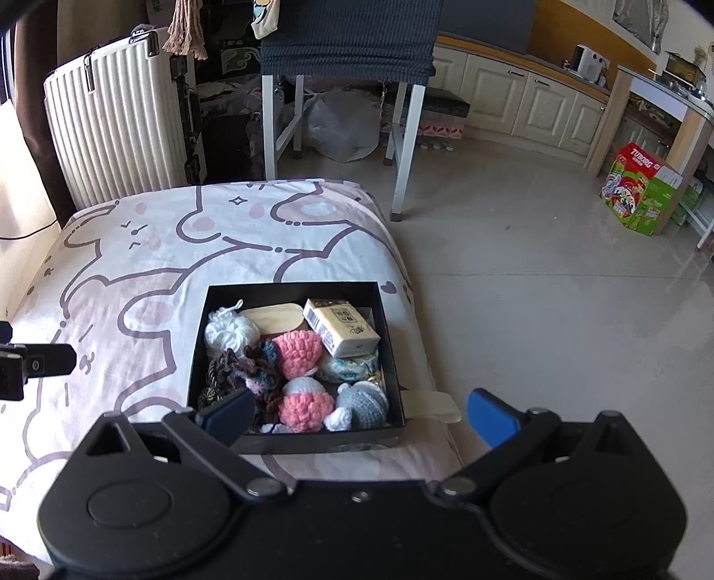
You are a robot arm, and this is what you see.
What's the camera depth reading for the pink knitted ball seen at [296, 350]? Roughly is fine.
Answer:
About 33 cm
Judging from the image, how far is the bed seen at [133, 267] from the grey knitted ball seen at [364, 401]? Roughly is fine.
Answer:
About 44 cm
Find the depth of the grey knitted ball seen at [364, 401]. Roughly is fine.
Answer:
About 31 cm
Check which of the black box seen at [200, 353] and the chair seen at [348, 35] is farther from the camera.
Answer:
The chair
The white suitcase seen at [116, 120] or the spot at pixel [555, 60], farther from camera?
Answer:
The spot at pixel [555, 60]
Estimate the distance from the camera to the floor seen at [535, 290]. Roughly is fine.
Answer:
About 77 cm
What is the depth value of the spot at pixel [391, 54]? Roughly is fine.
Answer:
About 54 cm
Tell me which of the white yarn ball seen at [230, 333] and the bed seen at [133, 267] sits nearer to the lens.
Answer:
The white yarn ball
